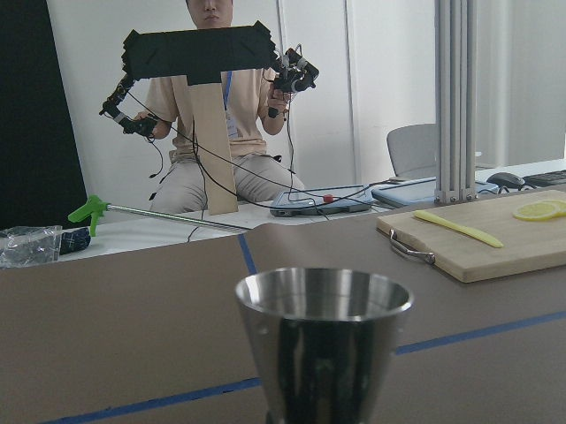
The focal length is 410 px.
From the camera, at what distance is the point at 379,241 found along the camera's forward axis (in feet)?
1.956

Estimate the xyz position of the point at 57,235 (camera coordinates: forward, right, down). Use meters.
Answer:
(0.935, -0.515, 0.048)

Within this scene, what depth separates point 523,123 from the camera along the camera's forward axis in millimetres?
2485

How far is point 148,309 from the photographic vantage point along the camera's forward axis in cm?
45.9

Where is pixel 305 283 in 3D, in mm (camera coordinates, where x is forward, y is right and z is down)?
(247, 13, 42)

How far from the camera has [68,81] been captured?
7.371 ft

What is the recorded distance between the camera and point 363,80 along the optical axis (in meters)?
2.642

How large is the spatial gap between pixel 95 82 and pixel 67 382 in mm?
2293

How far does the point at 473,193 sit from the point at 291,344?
670 millimetres

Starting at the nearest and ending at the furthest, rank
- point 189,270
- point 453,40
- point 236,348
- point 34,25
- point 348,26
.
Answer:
point 236,348 < point 189,270 < point 453,40 < point 34,25 < point 348,26

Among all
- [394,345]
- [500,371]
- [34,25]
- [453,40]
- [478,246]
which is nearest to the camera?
[394,345]

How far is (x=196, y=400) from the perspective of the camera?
0.304 meters

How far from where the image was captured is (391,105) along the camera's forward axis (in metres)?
2.720

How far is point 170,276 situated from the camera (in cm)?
55.3

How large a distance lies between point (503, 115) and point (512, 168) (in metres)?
1.186

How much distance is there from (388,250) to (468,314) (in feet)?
0.605

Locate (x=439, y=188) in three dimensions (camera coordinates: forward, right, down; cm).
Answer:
(73.7, 27.9, -4.6)

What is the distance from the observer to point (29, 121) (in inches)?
86.11

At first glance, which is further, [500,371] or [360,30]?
[360,30]

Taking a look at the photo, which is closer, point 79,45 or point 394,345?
point 394,345

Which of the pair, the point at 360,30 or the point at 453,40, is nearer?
the point at 453,40

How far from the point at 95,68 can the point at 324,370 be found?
250.8 centimetres

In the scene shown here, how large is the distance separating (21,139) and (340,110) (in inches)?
72.86
